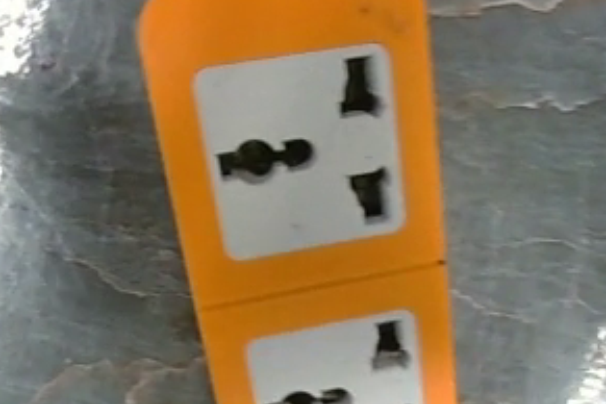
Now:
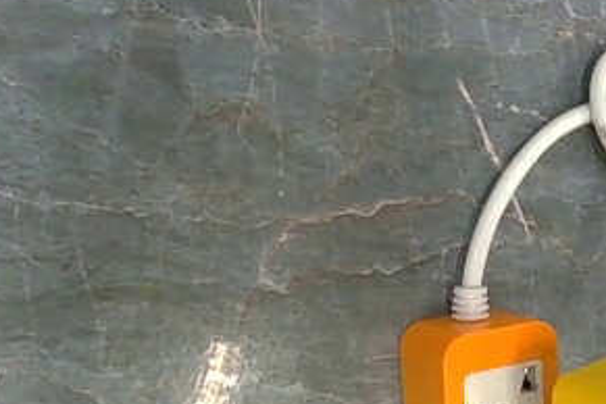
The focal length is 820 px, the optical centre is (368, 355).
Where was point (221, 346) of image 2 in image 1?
hidden
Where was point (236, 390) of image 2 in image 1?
hidden
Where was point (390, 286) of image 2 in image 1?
[566, 130]
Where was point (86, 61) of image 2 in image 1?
out of view
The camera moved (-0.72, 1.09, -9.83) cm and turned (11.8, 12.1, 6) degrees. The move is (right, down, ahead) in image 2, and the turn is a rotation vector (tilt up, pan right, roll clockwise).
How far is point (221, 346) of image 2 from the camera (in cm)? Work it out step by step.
Same point in image 1: hidden, so can't triangulate
Estimated depth: about 27.1 cm
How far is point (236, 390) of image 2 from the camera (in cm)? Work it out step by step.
Same point in image 1: hidden, so can't triangulate
Estimated depth: about 27.6 cm
